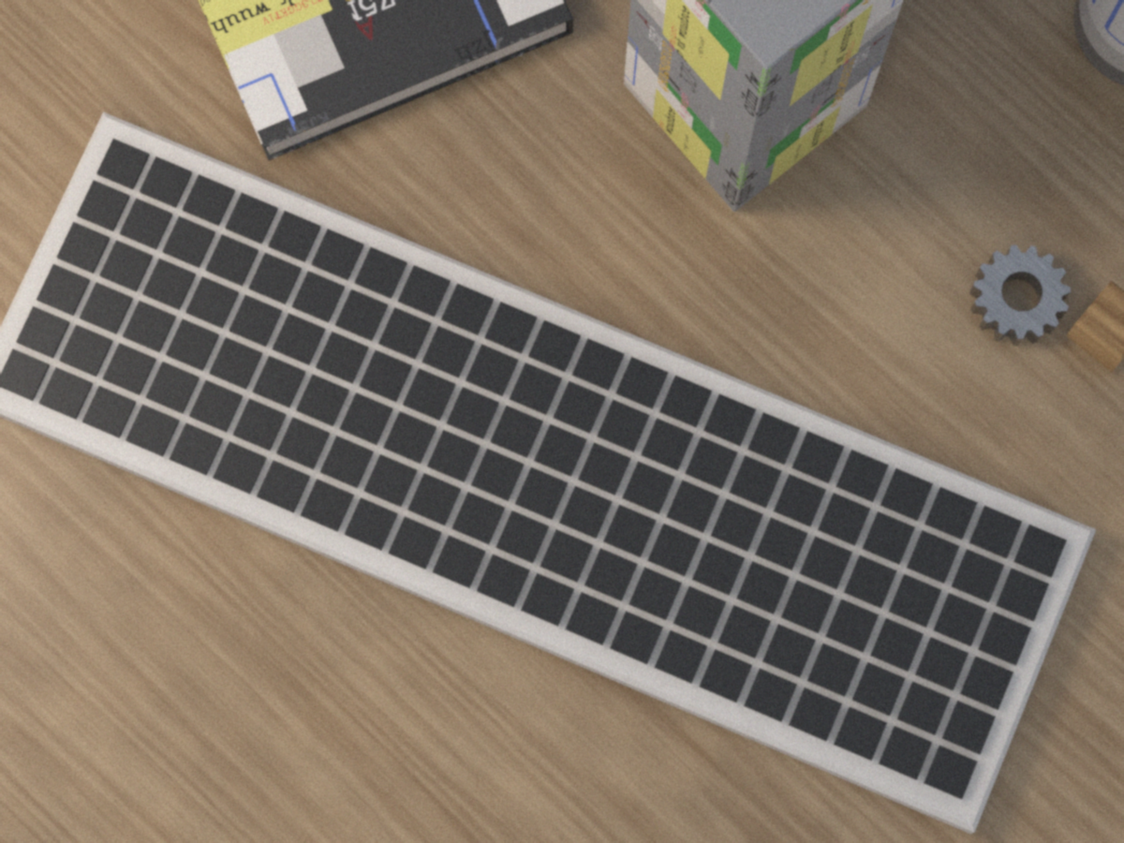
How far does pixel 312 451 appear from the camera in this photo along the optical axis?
1226 millimetres

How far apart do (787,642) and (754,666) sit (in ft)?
0.05

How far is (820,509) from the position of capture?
1.23 metres

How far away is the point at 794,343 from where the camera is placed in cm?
125.3

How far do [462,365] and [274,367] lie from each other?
7.5 centimetres

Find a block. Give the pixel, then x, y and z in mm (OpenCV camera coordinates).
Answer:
(1102, 328), at (215, -37, 1231)

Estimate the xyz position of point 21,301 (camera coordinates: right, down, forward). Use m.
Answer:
(-0.217, -0.048, 1.240)

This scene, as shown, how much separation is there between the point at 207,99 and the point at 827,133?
0.836ft

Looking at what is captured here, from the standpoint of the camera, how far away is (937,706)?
3.962 ft

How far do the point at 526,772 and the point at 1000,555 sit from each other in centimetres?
20.6

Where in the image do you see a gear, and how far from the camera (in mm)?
(1027,273), 1247 mm

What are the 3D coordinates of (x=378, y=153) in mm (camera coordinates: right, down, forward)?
(-75, -110, 1268)

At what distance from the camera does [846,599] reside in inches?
47.98

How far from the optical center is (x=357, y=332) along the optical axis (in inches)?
48.65

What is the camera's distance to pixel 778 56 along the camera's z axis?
1078 mm

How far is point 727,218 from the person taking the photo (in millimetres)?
1263
